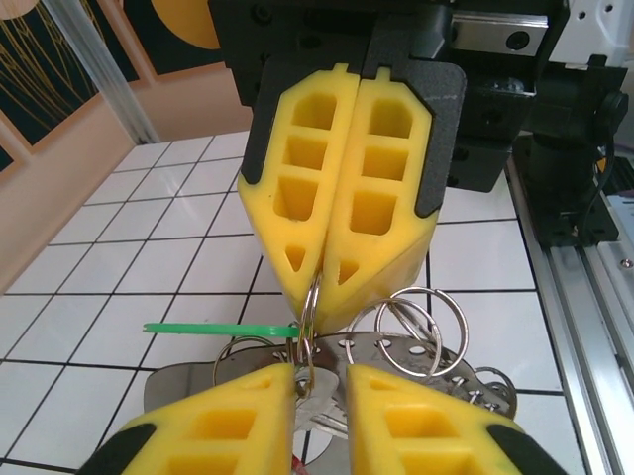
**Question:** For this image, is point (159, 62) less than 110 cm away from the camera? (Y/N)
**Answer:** Y

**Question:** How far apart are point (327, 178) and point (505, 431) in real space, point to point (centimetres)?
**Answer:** 6.3 cm

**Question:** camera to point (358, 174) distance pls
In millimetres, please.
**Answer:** 96 mm

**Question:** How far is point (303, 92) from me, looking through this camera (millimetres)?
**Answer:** 100 mm

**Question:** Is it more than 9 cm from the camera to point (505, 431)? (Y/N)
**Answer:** N

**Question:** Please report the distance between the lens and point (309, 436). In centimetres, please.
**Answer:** 32.3 cm

